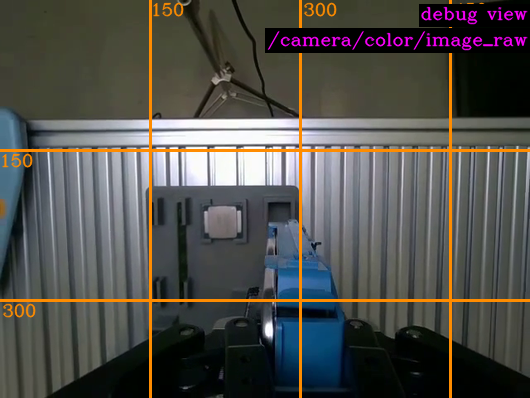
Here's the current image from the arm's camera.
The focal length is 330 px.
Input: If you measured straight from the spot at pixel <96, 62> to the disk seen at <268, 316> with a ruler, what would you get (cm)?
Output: 141.7 centimeters.
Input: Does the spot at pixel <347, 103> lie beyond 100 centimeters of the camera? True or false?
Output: True.
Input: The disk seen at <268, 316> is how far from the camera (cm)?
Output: 11.9 centimeters.
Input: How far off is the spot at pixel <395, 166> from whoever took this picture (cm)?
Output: 44.8 centimeters.
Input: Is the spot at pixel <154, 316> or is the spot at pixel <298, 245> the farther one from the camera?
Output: The spot at pixel <154, 316>.
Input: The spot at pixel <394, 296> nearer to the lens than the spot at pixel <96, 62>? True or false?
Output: True.
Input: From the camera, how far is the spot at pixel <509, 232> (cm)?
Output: 45.4 centimeters.
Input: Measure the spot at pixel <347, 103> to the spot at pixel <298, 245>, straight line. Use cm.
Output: 117.2 centimeters.
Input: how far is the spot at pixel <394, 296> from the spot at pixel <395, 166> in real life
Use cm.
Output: 17.9 centimeters.
